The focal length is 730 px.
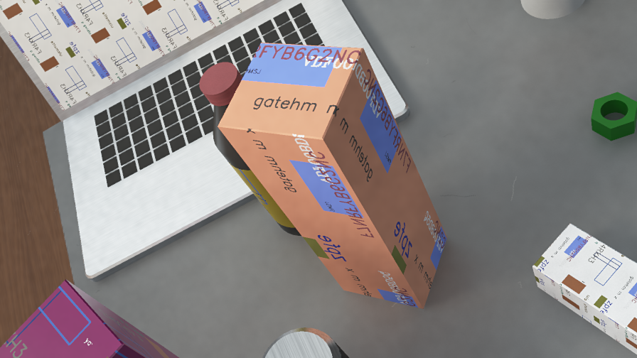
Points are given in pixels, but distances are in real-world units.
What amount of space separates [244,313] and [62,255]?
4.088ft

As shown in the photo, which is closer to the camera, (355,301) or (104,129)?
(355,301)

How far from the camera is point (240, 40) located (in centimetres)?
79.3

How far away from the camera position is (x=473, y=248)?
22.62 inches

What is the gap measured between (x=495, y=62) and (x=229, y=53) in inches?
11.35

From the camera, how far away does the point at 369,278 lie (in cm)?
54.7

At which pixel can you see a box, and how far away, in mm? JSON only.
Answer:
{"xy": [338, 167], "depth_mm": 406}

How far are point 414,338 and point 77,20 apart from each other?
0.504 metres

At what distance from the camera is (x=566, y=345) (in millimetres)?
509

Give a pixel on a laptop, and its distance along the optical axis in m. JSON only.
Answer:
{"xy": [156, 104], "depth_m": 0.785}

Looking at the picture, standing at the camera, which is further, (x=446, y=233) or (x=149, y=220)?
(x=149, y=220)

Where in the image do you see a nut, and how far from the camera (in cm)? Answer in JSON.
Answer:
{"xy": [614, 106], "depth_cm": 58.9}

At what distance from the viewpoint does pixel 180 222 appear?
26.82 inches

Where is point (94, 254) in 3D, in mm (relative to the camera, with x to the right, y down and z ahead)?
(-215, 73, 698)

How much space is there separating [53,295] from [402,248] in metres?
0.229

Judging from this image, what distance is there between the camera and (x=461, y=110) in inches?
25.69

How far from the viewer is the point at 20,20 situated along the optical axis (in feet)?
2.560

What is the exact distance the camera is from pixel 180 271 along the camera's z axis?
2.182ft

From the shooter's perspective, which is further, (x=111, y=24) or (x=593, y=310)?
(x=111, y=24)

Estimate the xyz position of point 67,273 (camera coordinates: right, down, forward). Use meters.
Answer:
(-0.588, 0.222, 1.697)
